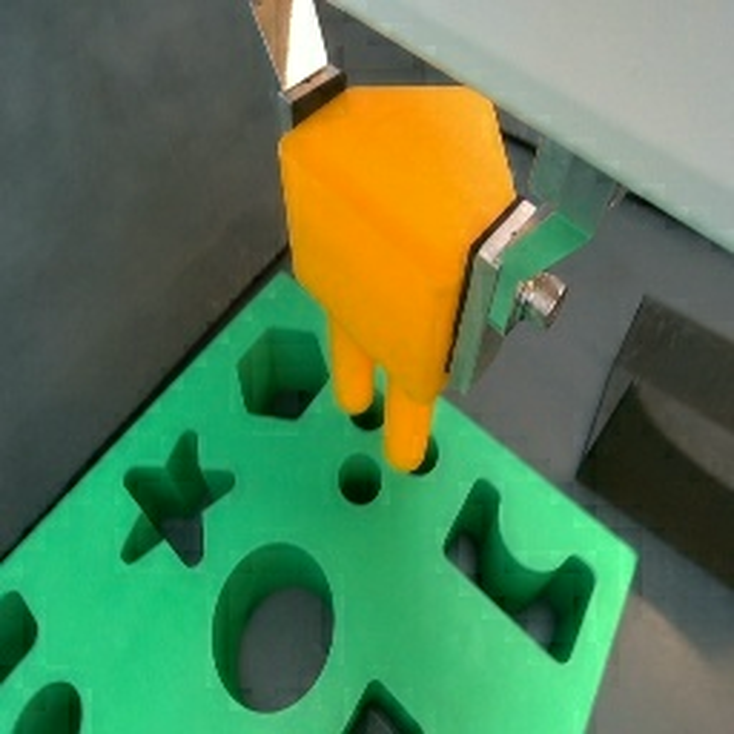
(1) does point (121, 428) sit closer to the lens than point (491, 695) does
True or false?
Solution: False.
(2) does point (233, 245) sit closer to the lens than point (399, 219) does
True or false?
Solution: False.
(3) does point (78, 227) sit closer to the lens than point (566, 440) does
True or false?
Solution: True.
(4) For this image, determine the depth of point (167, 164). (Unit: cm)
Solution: 28.1 centimeters.
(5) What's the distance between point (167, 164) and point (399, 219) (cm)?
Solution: 21.9 centimeters.
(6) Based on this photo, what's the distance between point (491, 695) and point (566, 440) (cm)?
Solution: 15.2 centimeters.
